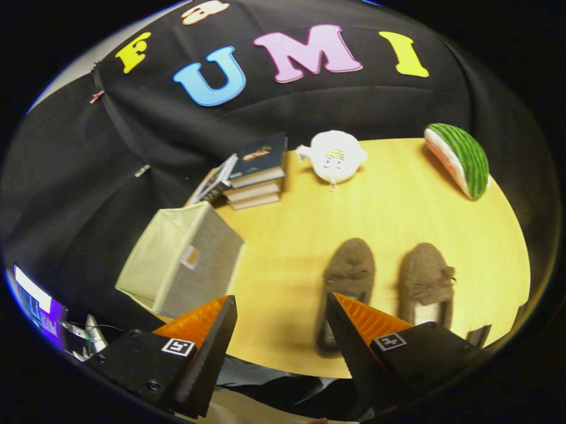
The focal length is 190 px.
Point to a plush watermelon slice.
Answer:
[461, 159]

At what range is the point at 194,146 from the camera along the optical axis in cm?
88.7

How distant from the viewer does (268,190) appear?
533 mm

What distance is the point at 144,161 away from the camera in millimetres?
938

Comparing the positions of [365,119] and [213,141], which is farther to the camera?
[213,141]

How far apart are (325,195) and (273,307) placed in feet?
1.124

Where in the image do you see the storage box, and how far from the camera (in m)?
(181, 259), 0.279 m

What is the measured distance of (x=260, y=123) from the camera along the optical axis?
75.6 centimetres

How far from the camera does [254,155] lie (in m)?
0.581

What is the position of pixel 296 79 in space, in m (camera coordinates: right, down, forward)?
(0.053, -0.582, 0.566)

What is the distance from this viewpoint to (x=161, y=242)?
44.3 centimetres

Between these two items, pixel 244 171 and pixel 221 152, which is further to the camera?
pixel 221 152

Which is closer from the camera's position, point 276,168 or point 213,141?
point 276,168

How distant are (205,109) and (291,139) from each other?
430 mm

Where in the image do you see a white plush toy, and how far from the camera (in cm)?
(335, 156), 47.2 cm

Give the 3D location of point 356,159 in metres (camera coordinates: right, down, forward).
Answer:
(0.195, -0.163, 0.473)

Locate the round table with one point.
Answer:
(381,218)

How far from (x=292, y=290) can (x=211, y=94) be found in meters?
0.874

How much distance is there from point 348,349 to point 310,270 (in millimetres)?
292

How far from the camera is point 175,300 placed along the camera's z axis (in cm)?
25.1

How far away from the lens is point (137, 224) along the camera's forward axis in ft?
2.975
